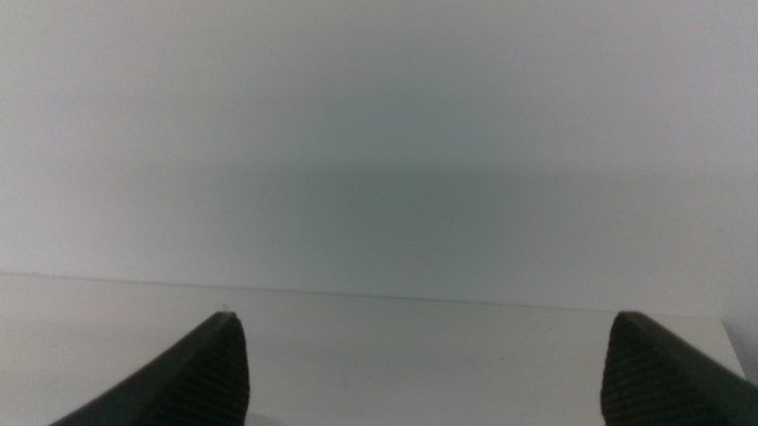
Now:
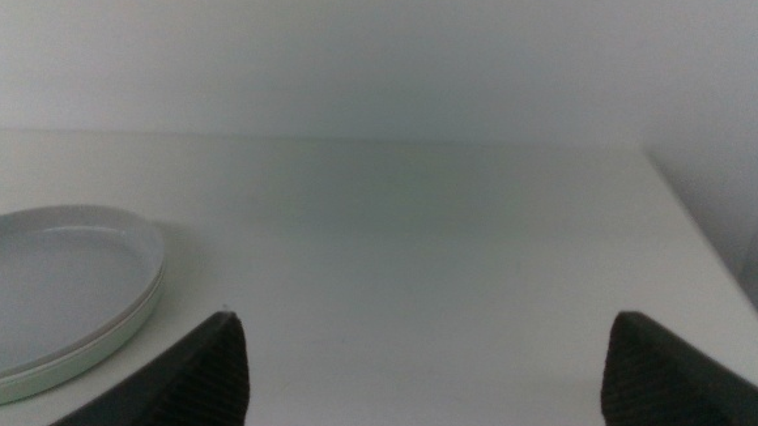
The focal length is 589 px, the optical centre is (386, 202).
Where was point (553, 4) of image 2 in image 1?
[634, 192]
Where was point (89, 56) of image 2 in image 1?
[203, 227]
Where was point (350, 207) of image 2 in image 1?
[440, 396]
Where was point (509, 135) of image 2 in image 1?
[591, 299]
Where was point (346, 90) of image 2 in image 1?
[433, 258]
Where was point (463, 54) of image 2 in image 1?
[544, 231]
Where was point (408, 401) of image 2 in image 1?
out of view
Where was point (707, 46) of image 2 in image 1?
out of view
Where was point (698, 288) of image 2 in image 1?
out of view
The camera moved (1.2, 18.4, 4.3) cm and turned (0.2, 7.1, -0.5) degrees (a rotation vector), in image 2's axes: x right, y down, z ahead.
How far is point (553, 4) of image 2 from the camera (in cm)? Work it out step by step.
Match in image 1: (634, 192)
Lens distortion: small
Corrected for the turn = (634, 192) rotated by (-0.2, -7.1, 0.5) degrees = (552, 196)
Parallax in y = 196 − 4 = 192 px
Pixels from centre = 196 − 202 = -6 px
Depth = (focal length × move down − pixels from centre × move ahead) / parallax = (589 × 18.4 − (-6) × 4.3) / 192 = (10837.6 − (-25.8)) / 192 = 10863.4 / 192 = 56.6 cm
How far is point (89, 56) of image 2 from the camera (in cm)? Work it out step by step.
Match in image 1: (203, 227)
Lens distortion: small
Corrected for the turn = (203, 227) rotated by (-0.2, -7.1, 0.5) degrees = (119, 228)
Parallax in y = 228 − 56 = 172 px
Pixels from centre = 228 − 202 = 26 px
Depth = (focal length × move down − pixels from centre × move ahead) / parallax = (589 × 18.4 − 26 × 4.3) / 172 = (10837.6 − 111.8) / 172 = 10725.8 / 172 = 62.4 cm
